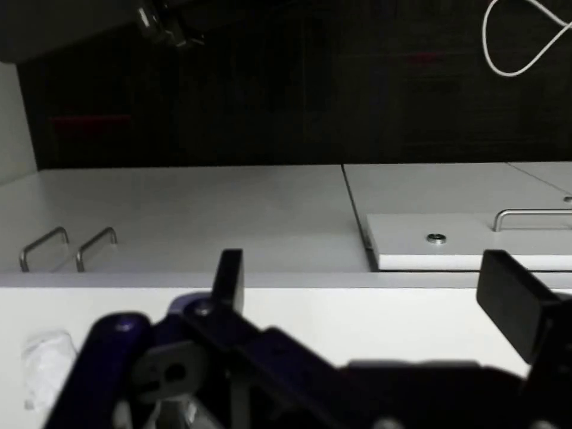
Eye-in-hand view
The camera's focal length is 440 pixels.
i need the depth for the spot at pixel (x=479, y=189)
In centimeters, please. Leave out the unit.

90.5

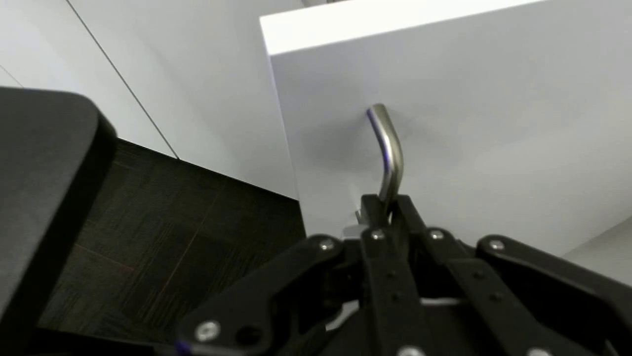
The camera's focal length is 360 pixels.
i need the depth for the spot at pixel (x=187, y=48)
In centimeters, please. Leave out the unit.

54.8

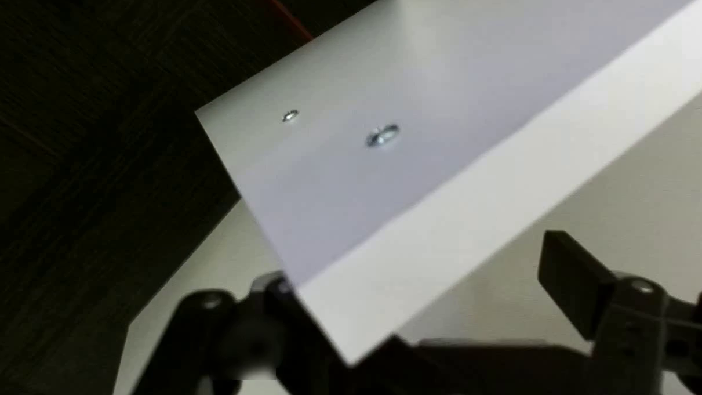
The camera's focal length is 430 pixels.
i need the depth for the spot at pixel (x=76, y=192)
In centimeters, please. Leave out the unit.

85.7

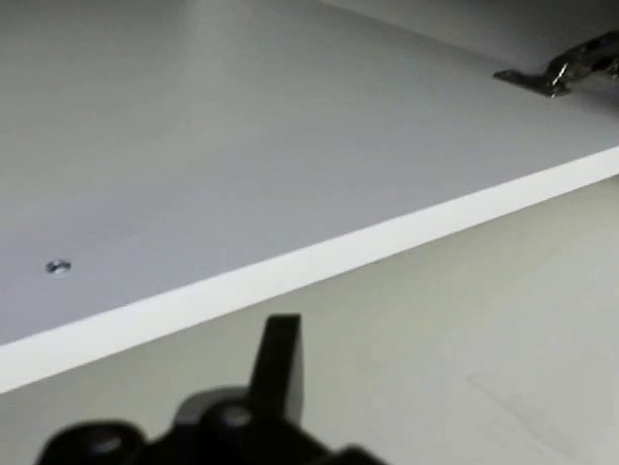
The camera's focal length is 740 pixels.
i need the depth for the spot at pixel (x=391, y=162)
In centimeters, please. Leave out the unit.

39.6

